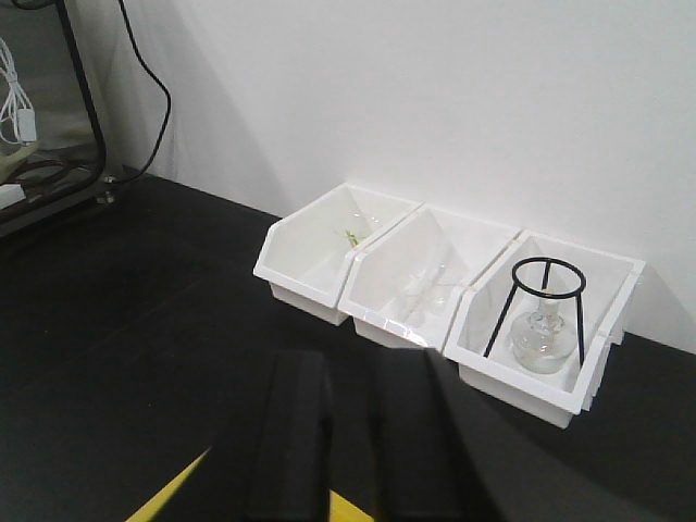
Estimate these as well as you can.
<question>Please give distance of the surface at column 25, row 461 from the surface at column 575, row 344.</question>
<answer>It's about 63.8 centimetres.</answer>
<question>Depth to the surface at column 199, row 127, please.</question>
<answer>110.1 centimetres.</answer>
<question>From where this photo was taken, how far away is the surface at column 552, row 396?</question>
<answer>I'd say 56.3 centimetres.</answer>
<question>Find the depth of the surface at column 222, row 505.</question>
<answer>That's 7.0 centimetres.</answer>
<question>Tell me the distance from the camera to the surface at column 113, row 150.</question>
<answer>Roughly 113.1 centimetres from the viewpoint.</answer>
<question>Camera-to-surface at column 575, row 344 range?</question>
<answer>Its depth is about 64.1 centimetres.</answer>
